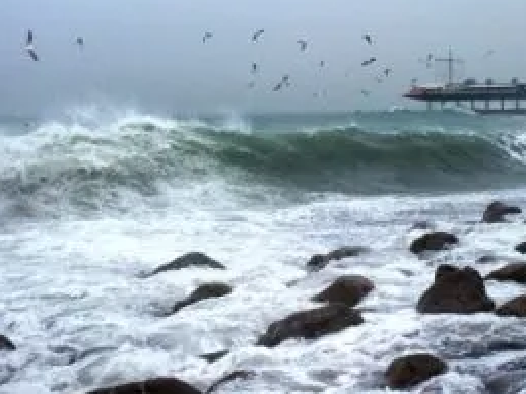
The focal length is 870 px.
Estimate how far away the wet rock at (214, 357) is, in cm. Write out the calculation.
Endpoints: (199, 358), (229, 351)
Real span: about 21.3 cm
Apparent span = sqrt((229 - 199)^2 + (358 - 351)^2) = 31 px
Depth = focal length * real span / apparent span = 870 * 21.3 / 31 = 597.8 cm
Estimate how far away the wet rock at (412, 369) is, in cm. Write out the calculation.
Endpoints: (385, 383), (445, 361)
Real span: about 37.6 cm
Apparent span = sqrt((445 - 385)^2 + (383 - 361)^2) = 64 px
Depth = focal length * real span / apparent span = 870 * 37.6 / 64 = 511.1 cm
